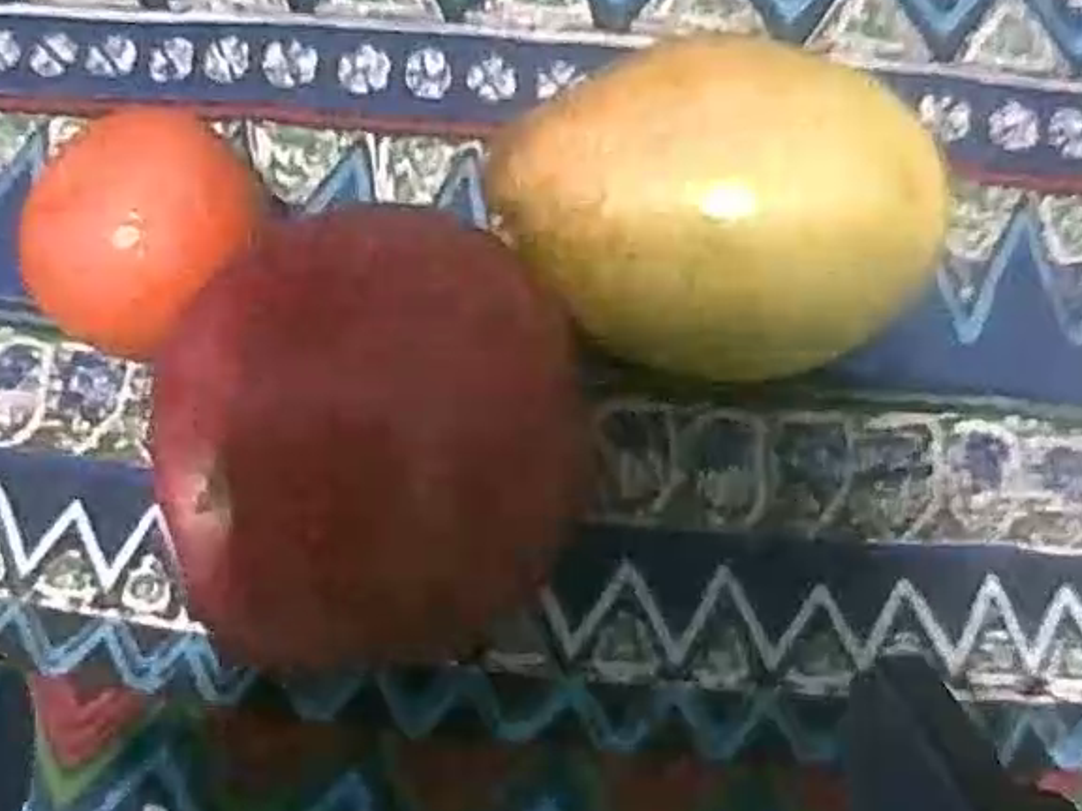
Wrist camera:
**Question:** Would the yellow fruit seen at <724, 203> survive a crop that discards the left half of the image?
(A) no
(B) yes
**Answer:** (B)

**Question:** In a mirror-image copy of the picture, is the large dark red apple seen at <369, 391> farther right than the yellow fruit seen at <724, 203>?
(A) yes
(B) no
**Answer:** (A)

